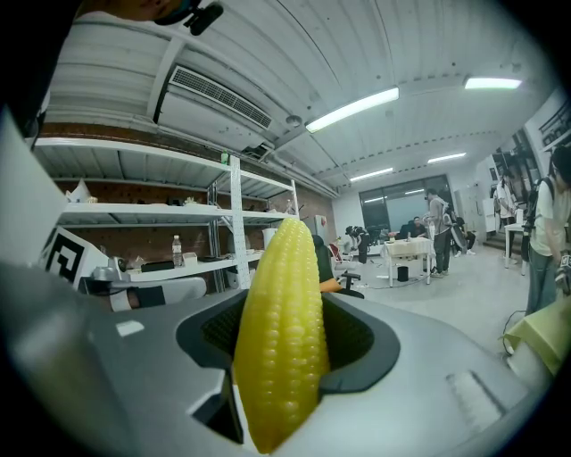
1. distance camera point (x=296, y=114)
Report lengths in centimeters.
about 159.5 centimeters
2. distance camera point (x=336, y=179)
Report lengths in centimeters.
about 402.5 centimeters
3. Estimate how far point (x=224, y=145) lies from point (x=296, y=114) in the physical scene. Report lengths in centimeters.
about 112.1 centimeters
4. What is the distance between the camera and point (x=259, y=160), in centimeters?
about 206.7 centimeters
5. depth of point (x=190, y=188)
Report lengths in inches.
about 52.0 inches
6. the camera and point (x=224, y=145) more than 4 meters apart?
no
